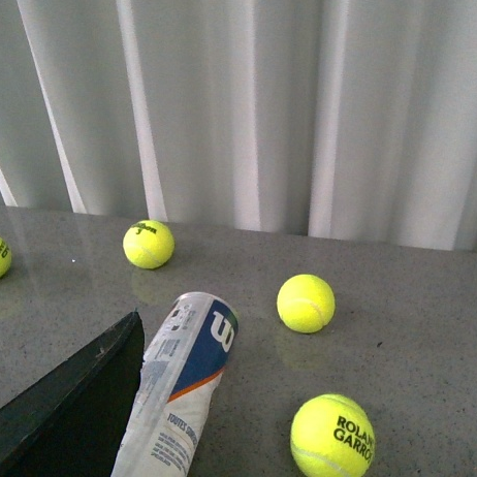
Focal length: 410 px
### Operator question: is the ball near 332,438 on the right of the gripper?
yes

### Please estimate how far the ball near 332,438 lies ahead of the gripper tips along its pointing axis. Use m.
0.119 m

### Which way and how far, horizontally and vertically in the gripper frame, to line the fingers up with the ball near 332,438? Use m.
right: 0.036 m / down: 0.226 m

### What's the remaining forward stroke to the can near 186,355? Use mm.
175 mm

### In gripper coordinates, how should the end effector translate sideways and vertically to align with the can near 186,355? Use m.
left: 0.084 m / down: 0.195 m

